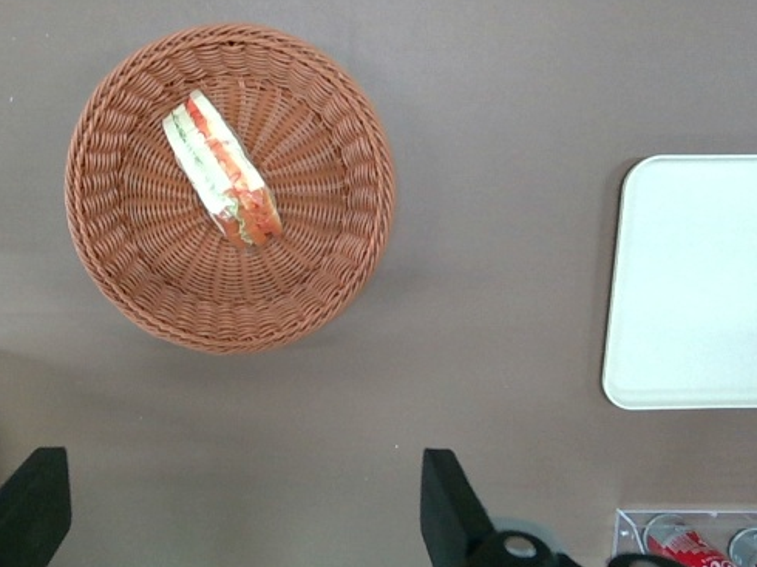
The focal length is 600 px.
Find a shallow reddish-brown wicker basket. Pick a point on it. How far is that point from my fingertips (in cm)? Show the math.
Where the fingertips would meet: pixel (250, 458), depth ≈ 16.3 cm
Shallow reddish-brown wicker basket: pixel (128, 274), depth ≈ 56.9 cm
Ahead = object depth − fingertip depth = 56.9 − 16.3 = 40.6 cm
Right of the fingertips ≈ -14.5 cm
Down from the fingertips ≈ -4.5 cm
Distance = √(ahead² + right² + down²) = √(40.6² + (-14.5)² + (-4.5)²) = 43.3 cm
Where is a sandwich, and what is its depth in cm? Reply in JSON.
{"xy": [223, 173], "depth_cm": 47.0}
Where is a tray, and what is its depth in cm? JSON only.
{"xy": [708, 283], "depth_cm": 61.0}
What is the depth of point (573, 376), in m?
0.631
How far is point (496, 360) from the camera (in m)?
0.627
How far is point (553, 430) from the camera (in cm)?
64.4
